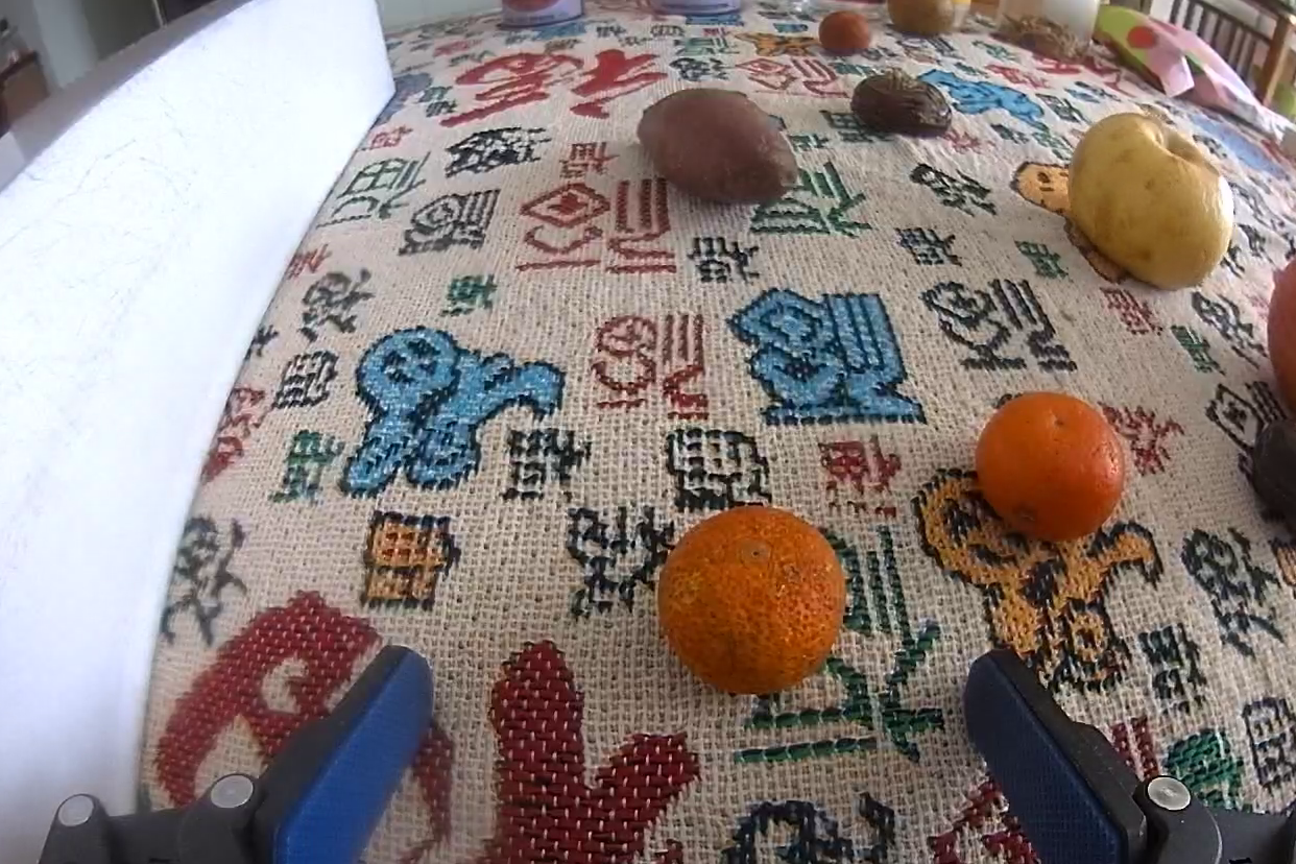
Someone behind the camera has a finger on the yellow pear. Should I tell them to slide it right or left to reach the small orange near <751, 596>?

left

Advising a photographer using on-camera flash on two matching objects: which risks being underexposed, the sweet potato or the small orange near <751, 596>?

the sweet potato

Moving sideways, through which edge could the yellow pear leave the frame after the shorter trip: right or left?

right

